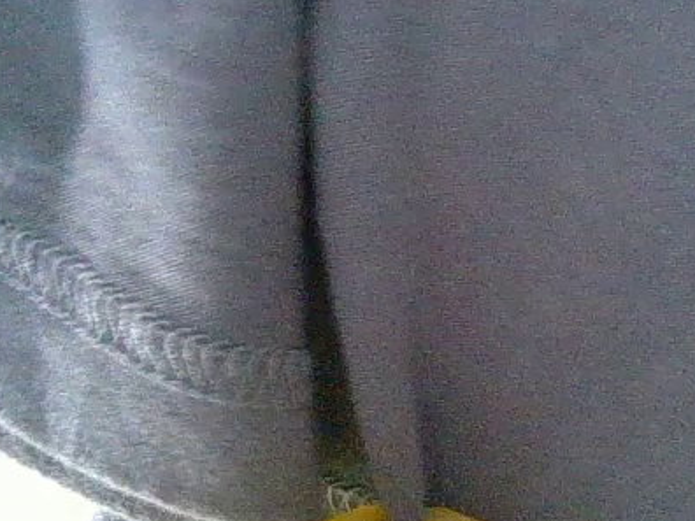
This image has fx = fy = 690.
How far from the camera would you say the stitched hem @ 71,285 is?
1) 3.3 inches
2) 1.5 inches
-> 1
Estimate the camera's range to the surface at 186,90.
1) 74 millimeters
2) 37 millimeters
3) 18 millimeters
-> 1
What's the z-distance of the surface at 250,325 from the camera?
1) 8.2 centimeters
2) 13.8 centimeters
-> 1
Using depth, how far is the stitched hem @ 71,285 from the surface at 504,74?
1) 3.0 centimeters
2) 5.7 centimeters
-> 2
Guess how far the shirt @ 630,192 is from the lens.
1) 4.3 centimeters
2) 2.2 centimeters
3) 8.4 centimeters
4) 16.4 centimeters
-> 3
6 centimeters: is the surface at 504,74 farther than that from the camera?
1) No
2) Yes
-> 2
